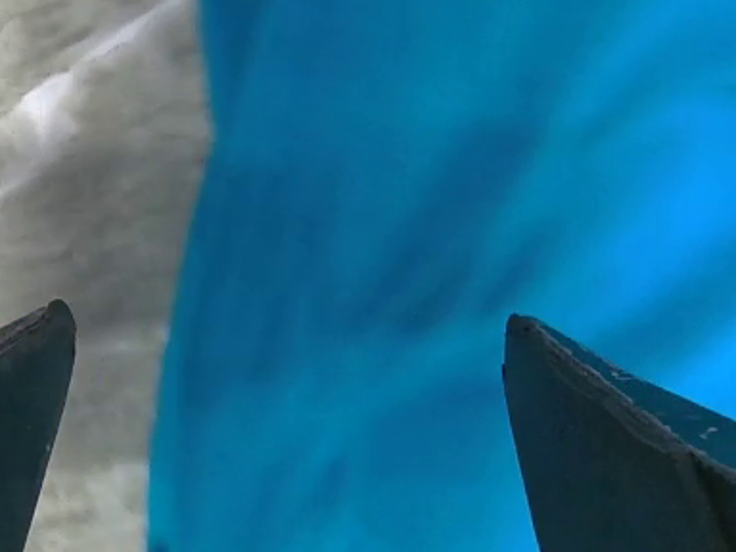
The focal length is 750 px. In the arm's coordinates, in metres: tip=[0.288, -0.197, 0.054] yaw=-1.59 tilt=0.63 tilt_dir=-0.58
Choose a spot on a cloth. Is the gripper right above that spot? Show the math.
Cloth: pixel (568, 46)
Spot straight below the gripper: (239, 264)
Gap right in the image ≈ 0.079 m
Gap up in the image ≈ 0.050 m
Image right, in the arm's axes = (cos(yaw), sin(yaw)) = (cos(-1.59), sin(-1.59)) = (-0.019, -1.000)
Image up, in the arm's axes = (-sin(yaw), cos(yaw)) = (1.000, -0.019)
Move = gap right × image right + gap up × image up = 0.079 × (-0.019, -1.000) + 0.050 × (1.000, -0.019) = (0.048, -0.080) m
Goal = tip + move = (0.288, -0.197) + (0.048, -0.080) = (0.336, -0.277) m
Distance to move = √(0.048² + (-0.080)²) = 0.093 m
Lined up (within 0.02 m)? 0.093 ≥ 0.02, so no
